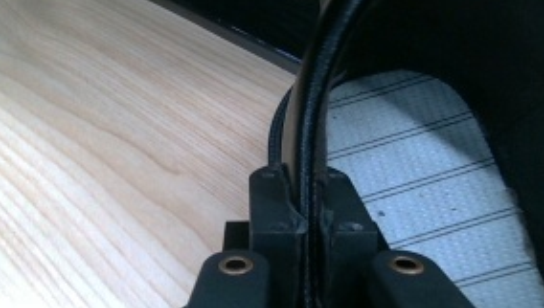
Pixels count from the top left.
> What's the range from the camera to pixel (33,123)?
214 millimeters
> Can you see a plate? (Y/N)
N
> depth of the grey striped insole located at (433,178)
157 millimeters
